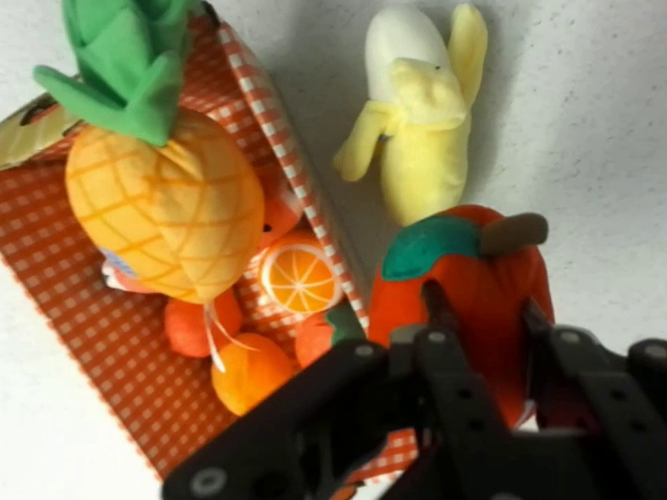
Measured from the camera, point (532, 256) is 16.0 centimeters away.
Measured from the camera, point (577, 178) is 30.5 centimeters away.
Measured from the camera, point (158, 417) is 34.5 centimeters away.
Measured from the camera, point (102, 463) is 49.2 centimeters away.
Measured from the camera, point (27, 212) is 30.1 centimeters away.
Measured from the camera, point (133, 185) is 21.7 centimeters away.
